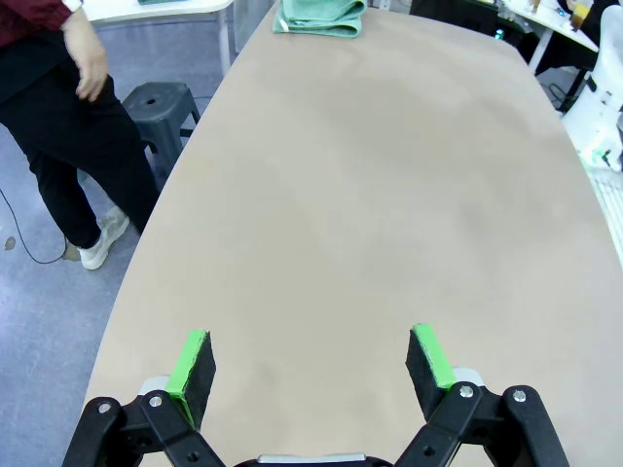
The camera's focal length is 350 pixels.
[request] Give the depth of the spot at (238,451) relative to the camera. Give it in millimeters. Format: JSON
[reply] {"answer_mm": 234}
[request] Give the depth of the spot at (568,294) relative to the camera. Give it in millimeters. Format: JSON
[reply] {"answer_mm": 323}
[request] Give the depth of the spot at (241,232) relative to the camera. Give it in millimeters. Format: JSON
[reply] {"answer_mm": 343}
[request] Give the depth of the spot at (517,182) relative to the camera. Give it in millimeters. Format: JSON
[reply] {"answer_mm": 411}
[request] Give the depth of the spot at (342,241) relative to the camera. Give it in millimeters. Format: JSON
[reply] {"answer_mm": 343}
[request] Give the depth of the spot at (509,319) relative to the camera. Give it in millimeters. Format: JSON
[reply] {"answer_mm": 305}
